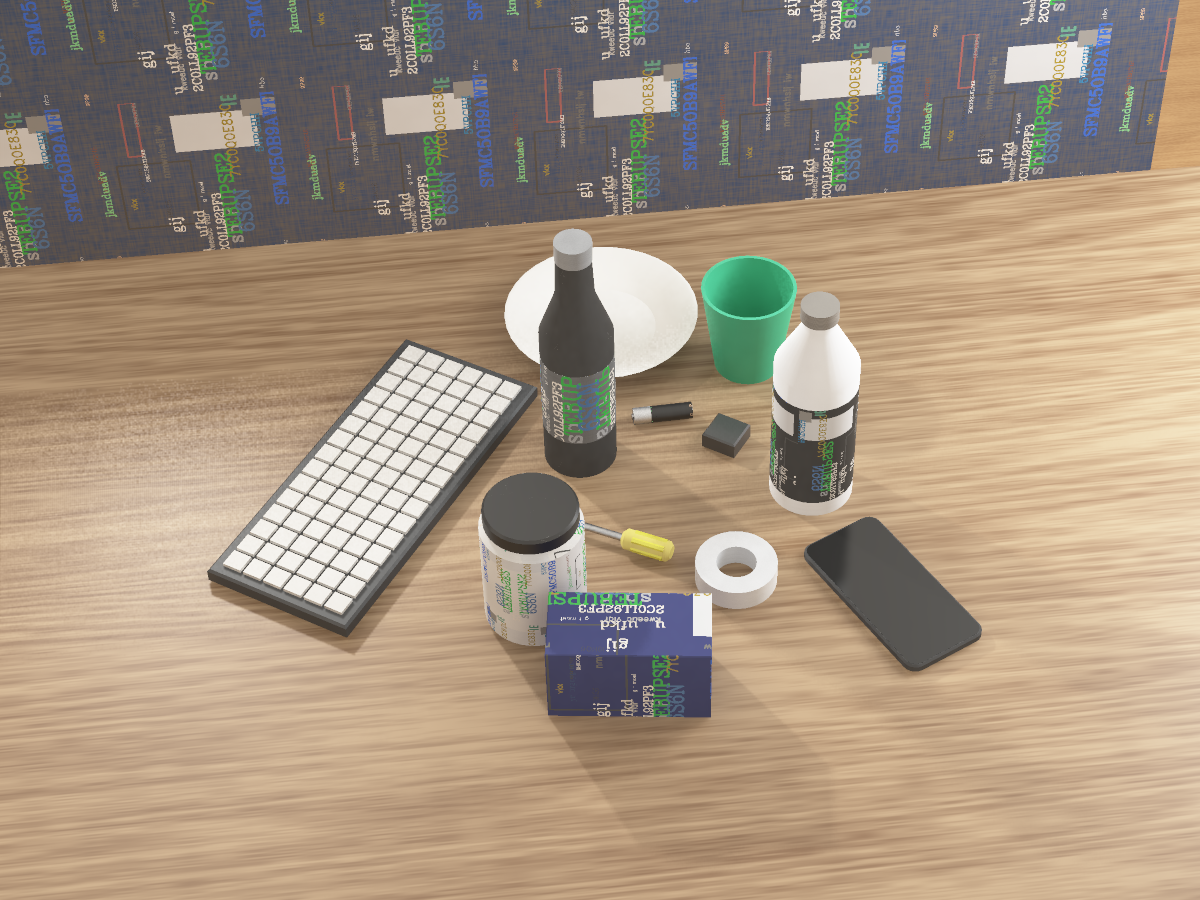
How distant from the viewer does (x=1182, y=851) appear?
1835mm

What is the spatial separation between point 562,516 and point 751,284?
36.3 centimetres

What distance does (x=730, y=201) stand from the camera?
8.358 ft

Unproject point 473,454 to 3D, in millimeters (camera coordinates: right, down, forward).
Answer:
(-104, 4, 2107)

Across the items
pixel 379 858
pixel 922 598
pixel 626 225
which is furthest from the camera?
pixel 626 225

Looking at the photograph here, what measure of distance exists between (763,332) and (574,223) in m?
0.280

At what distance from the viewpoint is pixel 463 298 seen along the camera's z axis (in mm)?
2261

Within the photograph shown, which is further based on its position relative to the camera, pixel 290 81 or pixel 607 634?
pixel 290 81

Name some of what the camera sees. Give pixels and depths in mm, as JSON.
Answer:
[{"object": "cup", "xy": [747, 315], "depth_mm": 2197}, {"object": "bottle", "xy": [577, 365], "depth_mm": 2013}]

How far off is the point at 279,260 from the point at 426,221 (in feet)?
0.847

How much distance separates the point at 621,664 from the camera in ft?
6.187

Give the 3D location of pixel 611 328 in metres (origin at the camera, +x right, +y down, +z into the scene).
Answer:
(0.009, -0.096, 2.021)

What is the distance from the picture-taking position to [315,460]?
210.2cm

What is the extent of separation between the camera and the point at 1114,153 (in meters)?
2.556

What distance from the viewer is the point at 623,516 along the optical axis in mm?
2074

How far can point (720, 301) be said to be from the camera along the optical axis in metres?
2.177

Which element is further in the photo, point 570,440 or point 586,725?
point 570,440

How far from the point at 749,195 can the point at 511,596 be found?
740 mm
